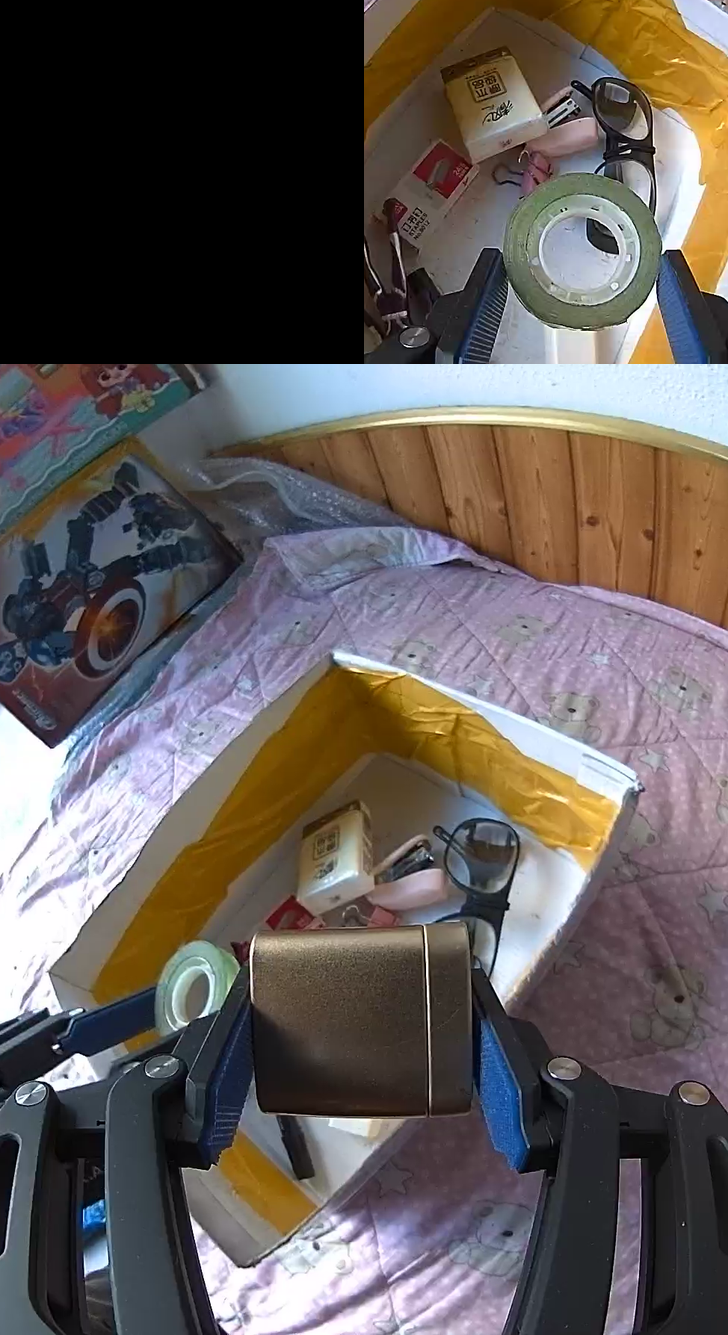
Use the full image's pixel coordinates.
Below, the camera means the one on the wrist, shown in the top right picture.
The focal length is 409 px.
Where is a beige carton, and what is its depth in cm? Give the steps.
Location: (492, 102)
Edge pixels: (454, 119), (528, 86)
Span in pixels = sqrt((528 - 454)^2 + (119 - 86)^2) = 81 px
Real span: about 5.3 cm
Distance from the camera = focal length * real span / span in pixels = 409 * 5.3 / 81 = 26.8 cm
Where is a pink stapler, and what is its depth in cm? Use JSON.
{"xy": [572, 132], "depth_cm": 29.2}
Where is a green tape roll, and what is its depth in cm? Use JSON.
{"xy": [615, 209], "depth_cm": 12.5}
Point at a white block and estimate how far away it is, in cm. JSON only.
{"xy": [575, 354], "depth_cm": 22.8}
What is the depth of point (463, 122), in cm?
25.4
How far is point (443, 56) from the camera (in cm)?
29.3
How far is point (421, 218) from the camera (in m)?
0.237
